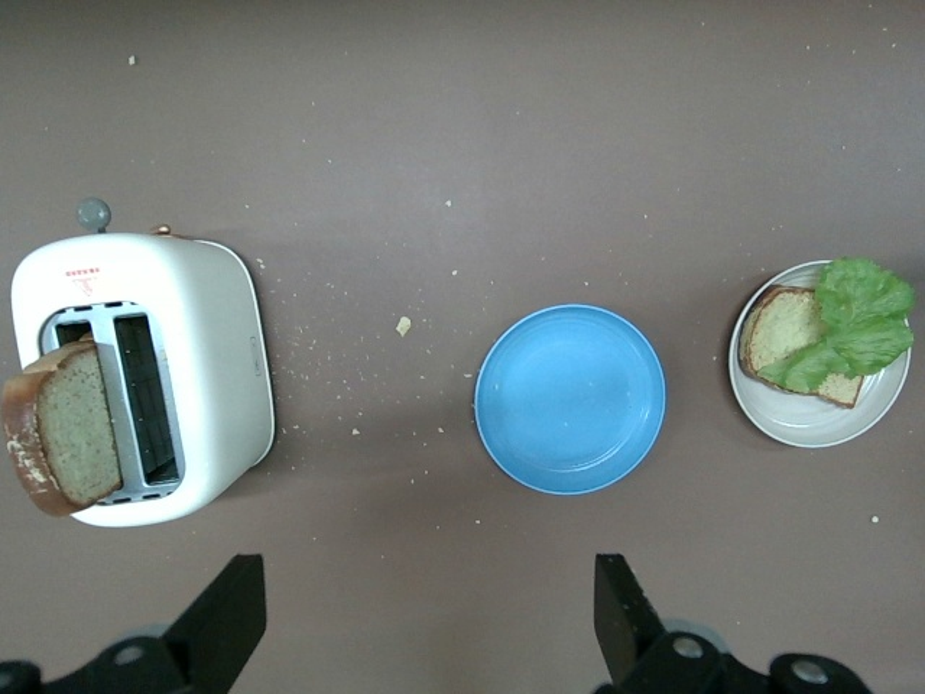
How far does the bread slice sit from the gripper fingertips? I need it in centimeters. Digits only.
32.2
How far does the white toaster sit from the gripper fingertips? I need it in centimeters. Digits only.
32.8
How far does the blue plate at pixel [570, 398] sit from the gripper fingertips? I need it in centimeters. Digits only.
44.8
